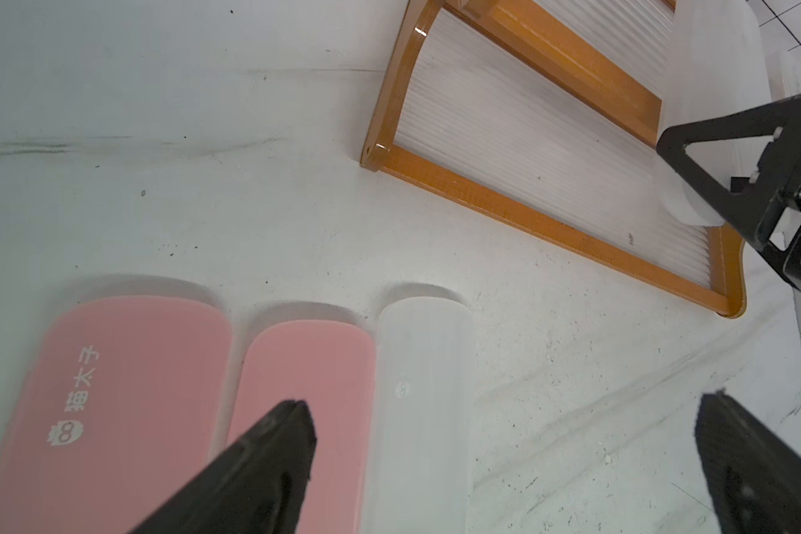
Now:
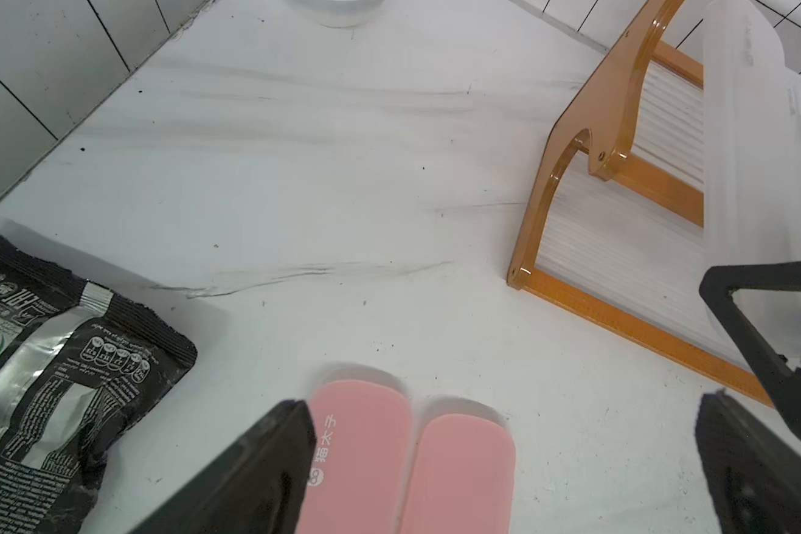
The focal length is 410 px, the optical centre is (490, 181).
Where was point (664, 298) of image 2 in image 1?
[537, 179]
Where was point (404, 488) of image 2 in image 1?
[225, 416]
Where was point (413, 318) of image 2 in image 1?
[227, 210]
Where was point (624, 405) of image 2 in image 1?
[493, 286]
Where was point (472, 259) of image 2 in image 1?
[313, 135]
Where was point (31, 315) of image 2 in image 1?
out of view
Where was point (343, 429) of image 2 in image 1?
[115, 363]
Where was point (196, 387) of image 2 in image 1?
out of view
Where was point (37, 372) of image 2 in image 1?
out of view
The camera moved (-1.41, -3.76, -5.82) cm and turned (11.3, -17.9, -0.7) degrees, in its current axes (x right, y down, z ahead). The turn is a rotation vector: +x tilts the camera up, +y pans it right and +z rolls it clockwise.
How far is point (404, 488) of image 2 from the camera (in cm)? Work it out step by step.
In image 1: (225, 416)
Lens distortion: small, but non-square pixels can throw off triangulation
Depth ~ 29.1 cm
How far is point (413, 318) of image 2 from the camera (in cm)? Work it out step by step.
In image 1: (227, 210)
Lens distortion: small, but non-square pixels can throw off triangulation
Depth ~ 33.9 cm
